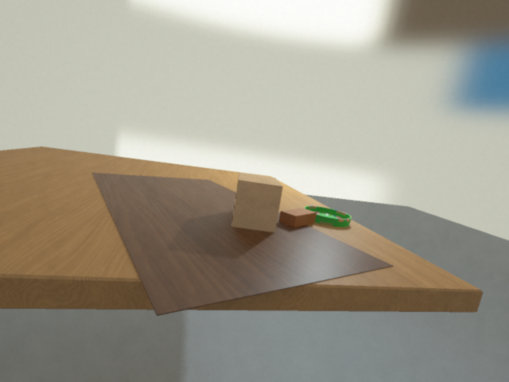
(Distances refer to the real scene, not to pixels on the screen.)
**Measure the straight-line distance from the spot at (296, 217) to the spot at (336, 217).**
15.1cm

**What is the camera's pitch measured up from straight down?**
80 degrees

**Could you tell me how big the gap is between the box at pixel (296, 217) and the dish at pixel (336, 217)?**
0.8cm

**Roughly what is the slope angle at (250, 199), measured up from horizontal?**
90 degrees

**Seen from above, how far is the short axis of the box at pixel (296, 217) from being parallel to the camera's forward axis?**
49 degrees

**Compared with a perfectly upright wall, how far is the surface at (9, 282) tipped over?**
1 degree

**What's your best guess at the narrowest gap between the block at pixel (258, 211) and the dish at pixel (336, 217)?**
7.5cm

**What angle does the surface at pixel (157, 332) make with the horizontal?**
0 degrees

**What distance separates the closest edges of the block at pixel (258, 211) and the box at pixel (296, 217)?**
1.3cm

